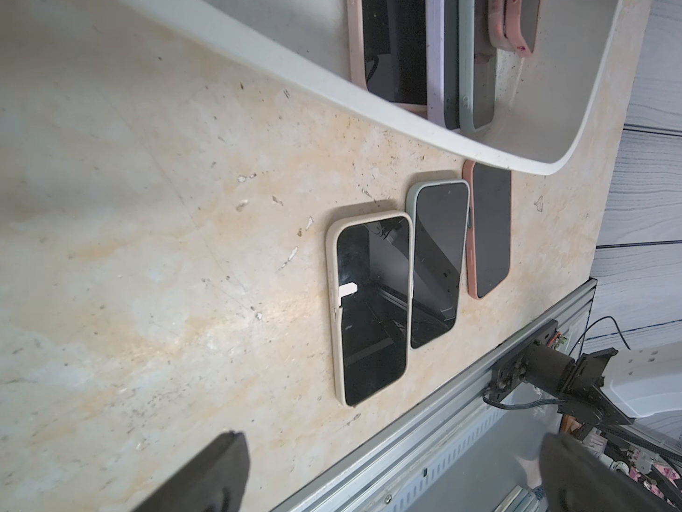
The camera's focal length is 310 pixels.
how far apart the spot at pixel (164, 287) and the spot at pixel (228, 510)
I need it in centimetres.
11.6
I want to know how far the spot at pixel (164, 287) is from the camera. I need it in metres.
0.175
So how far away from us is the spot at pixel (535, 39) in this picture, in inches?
9.8
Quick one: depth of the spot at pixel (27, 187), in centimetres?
14.1
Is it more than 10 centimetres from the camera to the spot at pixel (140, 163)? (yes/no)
yes
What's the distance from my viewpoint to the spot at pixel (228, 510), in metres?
0.088
